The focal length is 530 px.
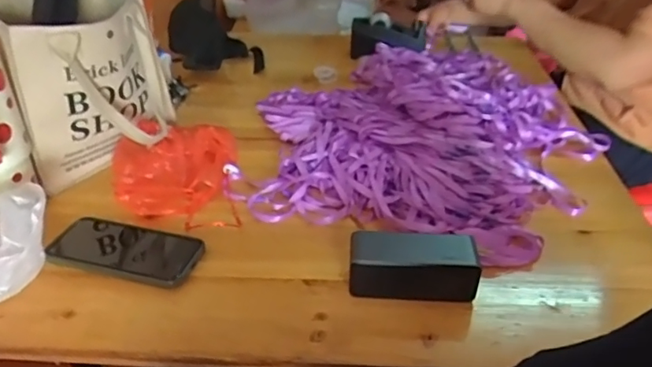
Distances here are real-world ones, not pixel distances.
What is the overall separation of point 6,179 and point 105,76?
0.549ft

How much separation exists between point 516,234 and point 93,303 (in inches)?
18.71

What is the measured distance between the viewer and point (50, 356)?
511 millimetres

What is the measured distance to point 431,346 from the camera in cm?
50.9

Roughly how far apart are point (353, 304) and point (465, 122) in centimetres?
33.6

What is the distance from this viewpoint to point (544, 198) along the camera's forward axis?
708 mm

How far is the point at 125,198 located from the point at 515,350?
490mm

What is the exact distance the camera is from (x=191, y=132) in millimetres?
781

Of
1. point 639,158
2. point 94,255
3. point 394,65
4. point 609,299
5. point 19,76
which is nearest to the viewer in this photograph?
point 609,299

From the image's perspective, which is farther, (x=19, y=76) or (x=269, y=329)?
(x=19, y=76)

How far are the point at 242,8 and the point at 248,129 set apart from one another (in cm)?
139.1

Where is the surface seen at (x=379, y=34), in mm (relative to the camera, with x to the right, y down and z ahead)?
(105, -294, 1055)

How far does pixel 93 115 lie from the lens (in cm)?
69.2

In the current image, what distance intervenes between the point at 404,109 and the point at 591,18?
2.154 ft

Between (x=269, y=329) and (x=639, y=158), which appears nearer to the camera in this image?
(x=269, y=329)

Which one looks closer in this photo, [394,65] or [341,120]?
[341,120]

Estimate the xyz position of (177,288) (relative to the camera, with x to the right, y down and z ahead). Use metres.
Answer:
(-0.158, 0.112, 0.568)

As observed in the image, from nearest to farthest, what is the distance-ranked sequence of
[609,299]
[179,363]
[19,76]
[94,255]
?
[179,363]
[609,299]
[19,76]
[94,255]

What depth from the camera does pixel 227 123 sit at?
0.890 metres

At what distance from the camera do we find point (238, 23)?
2119 millimetres

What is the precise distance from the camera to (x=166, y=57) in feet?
3.057

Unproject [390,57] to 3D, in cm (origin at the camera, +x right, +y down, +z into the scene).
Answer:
(12.6, -24.4, 104.1)

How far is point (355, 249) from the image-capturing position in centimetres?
55.0
